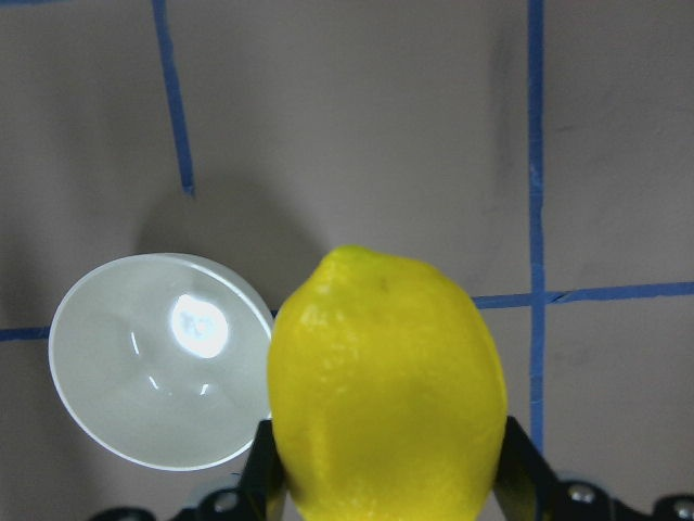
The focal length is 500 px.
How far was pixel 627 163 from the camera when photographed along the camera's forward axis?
340 mm

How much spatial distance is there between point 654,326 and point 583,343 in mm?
52

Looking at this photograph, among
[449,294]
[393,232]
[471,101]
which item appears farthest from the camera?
[393,232]

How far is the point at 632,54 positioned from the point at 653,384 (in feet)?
0.790

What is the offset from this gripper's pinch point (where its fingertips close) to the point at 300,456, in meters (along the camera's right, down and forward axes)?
(-0.024, -0.010, -0.033)

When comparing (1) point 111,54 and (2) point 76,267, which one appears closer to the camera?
(1) point 111,54

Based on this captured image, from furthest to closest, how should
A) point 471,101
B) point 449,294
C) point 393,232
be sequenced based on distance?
1. point 393,232
2. point 471,101
3. point 449,294

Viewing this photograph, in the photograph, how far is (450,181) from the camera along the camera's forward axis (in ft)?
1.144

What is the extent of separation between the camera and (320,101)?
33.9 cm

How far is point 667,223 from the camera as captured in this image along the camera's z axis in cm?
34.9

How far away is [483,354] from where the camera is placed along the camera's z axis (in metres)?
0.129

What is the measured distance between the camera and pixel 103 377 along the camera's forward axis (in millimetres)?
359

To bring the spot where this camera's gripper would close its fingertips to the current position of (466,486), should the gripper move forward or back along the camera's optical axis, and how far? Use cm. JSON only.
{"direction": "back", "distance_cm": 3.2}

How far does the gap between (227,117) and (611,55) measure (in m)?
0.256

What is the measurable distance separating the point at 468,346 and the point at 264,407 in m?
0.269

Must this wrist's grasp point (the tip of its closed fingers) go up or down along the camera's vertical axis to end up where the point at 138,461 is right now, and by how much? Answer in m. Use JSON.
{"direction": "down", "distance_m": 0.080}

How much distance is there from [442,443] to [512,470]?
25 mm

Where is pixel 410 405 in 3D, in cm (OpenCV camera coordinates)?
(1.4, 3.6, 12.1)

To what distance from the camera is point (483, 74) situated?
329 mm

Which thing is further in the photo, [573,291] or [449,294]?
[573,291]

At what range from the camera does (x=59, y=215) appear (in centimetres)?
36.9

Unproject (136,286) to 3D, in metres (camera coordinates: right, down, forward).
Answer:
(-0.156, 0.021, 0.360)

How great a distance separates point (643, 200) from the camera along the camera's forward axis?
0.346 m

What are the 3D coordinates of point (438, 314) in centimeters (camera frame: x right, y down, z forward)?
(2.1, 1.4, 12.5)

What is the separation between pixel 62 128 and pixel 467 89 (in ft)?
0.925

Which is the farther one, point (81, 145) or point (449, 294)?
point (81, 145)

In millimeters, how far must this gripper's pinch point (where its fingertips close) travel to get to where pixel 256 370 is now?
236
